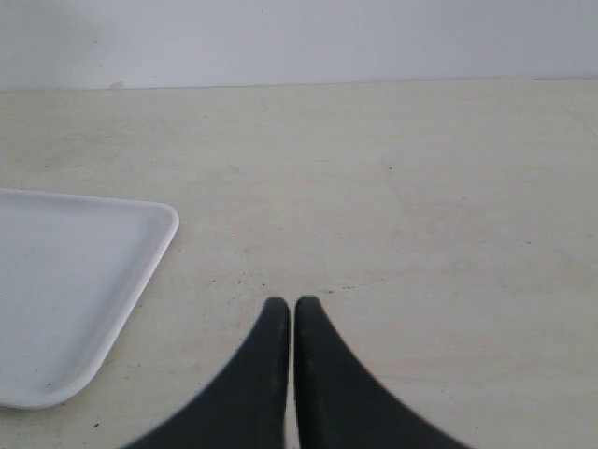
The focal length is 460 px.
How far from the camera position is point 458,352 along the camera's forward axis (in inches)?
11.84

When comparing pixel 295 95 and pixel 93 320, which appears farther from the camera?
pixel 295 95

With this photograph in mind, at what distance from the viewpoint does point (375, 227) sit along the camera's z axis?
1.316 feet

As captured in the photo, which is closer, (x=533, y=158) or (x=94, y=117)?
(x=533, y=158)

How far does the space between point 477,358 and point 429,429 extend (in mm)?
262

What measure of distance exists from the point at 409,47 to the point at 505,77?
0.492ft

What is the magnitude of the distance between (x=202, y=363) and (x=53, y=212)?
222 millimetres

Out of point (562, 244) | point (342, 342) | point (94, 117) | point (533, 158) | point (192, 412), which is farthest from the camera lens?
point (94, 117)

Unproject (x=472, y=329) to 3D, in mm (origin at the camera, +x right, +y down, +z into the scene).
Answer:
(118, 85, 315)

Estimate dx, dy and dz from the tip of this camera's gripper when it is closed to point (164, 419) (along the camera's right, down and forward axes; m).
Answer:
(-0.076, 0.092, 0.148)

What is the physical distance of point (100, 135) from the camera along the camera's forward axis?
0.54 metres

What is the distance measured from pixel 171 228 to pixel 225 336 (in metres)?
0.12

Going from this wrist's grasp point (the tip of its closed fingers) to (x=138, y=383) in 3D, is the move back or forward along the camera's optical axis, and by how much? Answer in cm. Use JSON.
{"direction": "forward", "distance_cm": 16.6}

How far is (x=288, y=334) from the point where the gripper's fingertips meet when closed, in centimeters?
2.6

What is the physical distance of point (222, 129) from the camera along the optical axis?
0.55m

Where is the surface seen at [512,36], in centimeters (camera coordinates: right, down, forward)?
(29.0, -22.7, 62.8)

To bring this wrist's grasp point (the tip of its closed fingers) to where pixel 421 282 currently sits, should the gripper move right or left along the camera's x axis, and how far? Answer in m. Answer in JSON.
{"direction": "right", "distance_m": 0.094}

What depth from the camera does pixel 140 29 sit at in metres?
0.60

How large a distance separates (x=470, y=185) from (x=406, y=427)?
1.369 ft

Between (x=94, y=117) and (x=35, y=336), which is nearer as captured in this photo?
(x=35, y=336)

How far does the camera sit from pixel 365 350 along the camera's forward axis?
303mm

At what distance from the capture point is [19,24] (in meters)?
0.59

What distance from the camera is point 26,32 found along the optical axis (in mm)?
600

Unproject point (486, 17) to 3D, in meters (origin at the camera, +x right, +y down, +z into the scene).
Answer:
(0.247, -0.246, 0.610)

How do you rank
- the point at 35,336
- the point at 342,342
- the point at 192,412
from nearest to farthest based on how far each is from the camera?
the point at 192,412, the point at 342,342, the point at 35,336

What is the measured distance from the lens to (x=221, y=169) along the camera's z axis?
478 millimetres
